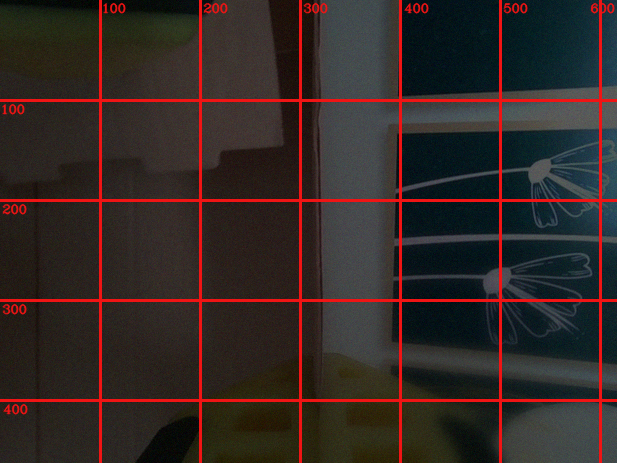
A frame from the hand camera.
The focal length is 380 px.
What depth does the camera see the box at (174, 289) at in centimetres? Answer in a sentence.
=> The camera sees the box at (174, 289) at a depth of 11.0 cm.
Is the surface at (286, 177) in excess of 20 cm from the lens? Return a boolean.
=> false
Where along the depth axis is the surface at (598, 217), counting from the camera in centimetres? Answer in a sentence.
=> The camera is separated from the surface at (598, 217) by 44.8 cm.
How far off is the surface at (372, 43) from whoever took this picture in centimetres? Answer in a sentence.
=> The surface at (372, 43) lies at roughly 43.6 cm from the camera.
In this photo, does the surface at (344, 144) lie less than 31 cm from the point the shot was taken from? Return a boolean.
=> false
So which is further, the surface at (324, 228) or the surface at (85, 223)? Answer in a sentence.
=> Of the pair the surface at (324, 228) and the surface at (85, 223), the one farther out is the surface at (324, 228).
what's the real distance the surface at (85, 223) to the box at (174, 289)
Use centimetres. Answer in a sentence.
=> The straight-line distance between the surface at (85, 223) and the box at (174, 289) is 3.3 cm.
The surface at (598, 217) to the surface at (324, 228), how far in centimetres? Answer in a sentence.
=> The real-world distance between the surface at (598, 217) and the surface at (324, 228) is approximately 33.3 cm.
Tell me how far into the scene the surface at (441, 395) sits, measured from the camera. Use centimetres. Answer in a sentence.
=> The surface at (441, 395) appears at a camera distance of 59.1 cm.
